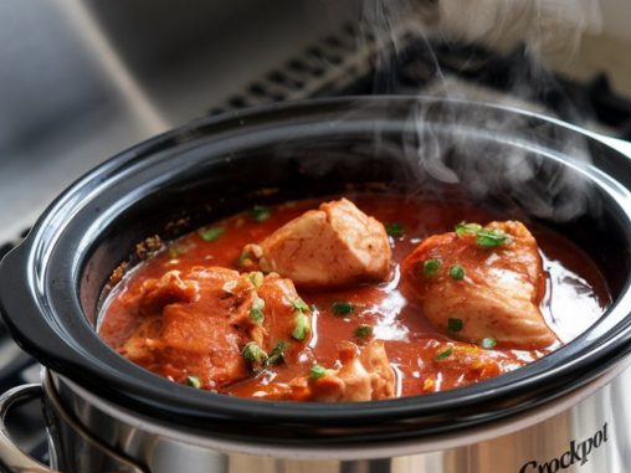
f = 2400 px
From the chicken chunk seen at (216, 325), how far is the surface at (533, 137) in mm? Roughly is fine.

Approximately 192 mm

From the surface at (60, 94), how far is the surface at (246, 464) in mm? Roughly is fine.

Approximately 535 mm

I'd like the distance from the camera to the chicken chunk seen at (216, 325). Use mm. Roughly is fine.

Approximately 1116 mm

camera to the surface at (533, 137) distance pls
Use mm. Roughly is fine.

Approximately 1187 mm

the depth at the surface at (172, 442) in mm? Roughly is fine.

Approximately 1007 mm

